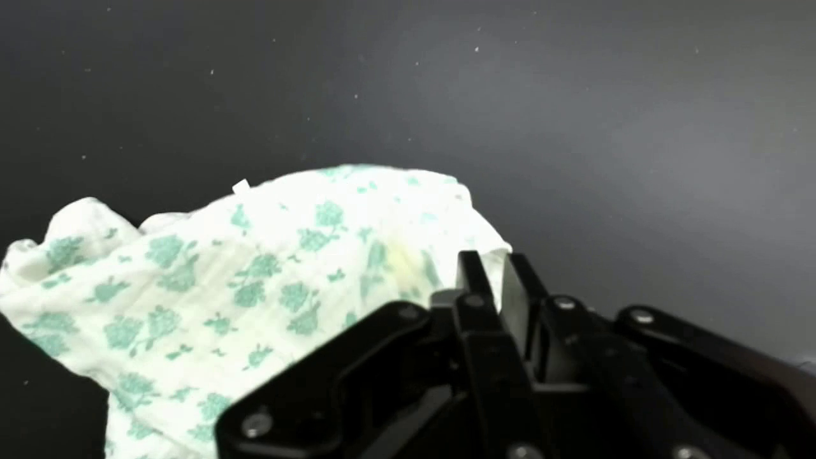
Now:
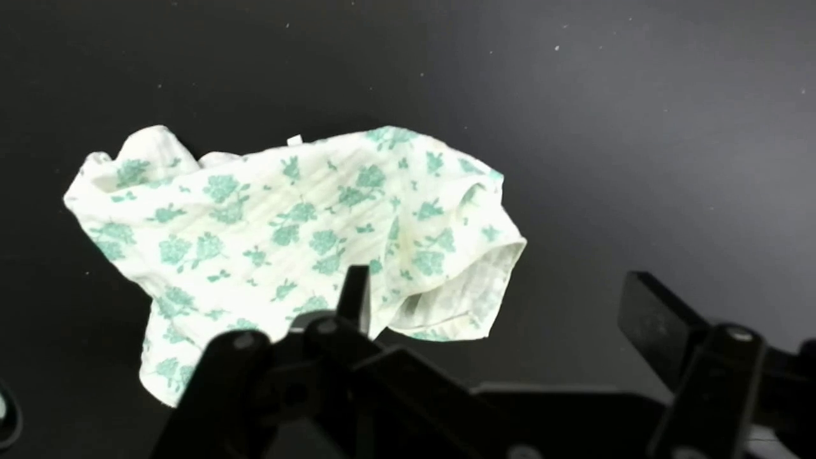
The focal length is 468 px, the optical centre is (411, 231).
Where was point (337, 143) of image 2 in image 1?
[286, 181]
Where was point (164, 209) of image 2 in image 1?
[104, 285]
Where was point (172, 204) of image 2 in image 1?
[112, 278]
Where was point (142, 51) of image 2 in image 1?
[56, 124]
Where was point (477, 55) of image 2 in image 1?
[405, 70]
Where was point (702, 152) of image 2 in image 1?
[631, 122]
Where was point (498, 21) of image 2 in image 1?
[417, 35]
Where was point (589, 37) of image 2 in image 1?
[504, 36]
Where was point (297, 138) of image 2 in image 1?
[243, 183]
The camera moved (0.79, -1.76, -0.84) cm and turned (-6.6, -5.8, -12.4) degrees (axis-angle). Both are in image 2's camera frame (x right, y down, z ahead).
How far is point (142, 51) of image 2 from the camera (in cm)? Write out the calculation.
Same point in image 1: (56, 124)
Lens distortion: small
Without the rotation = (56, 124) rotated by (6.6, 5.8, 12.4) degrees = (148, 7)
Disparity in y = 7 - 51 = -44 px
Pixels from centre = 7 - 231 = -224 px
Depth = (focal length * move down - pixels from centre * move ahead) / disparity = (468 * (-1.76) - (-224) * (-0.84)) / (-44) = (-823.68 - 188.16) / (-44) = -1011.84 / (-44) = 23.0 cm
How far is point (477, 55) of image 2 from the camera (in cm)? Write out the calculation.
Same point in image 1: (405, 70)
Lens distortion: small
Without the rotation = (405, 70) rotated by (6.6, 5.8, 12.4) degrees = (496, 14)
Disparity in y = 14 - 55 = -41 px
Pixels from centre = 14 - 231 = -217 px
Depth = (focal length * move down - pixels from centre * move ahead) / disparity = (468 * (-1.76) - (-217) * (-0.84)) / (-41) = (-823.68 - 182.28) / (-41) = -1005.96 / (-41) = 24.5 cm
